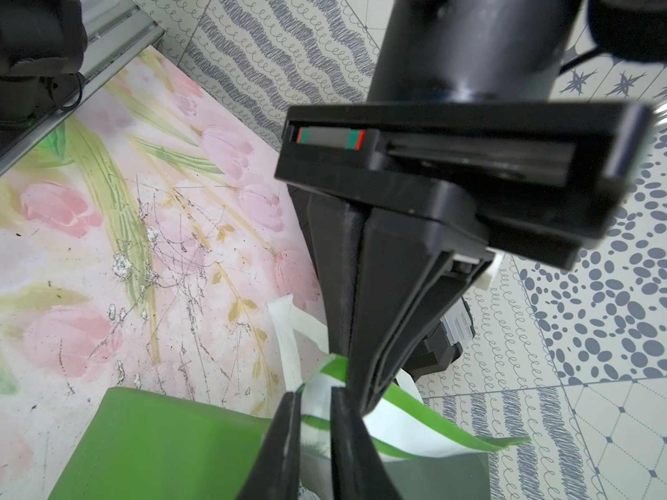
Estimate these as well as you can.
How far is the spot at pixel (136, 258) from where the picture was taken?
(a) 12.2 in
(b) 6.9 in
(a)
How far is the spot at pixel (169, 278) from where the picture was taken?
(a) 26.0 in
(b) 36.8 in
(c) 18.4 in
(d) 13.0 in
(d)
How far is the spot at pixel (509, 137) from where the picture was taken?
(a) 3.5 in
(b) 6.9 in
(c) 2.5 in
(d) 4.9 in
(c)
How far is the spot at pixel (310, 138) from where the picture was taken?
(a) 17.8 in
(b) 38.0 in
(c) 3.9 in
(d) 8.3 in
(c)
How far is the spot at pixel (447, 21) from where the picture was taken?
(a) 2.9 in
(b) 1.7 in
(a)
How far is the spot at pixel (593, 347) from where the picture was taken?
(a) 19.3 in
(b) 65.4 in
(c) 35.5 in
(a)
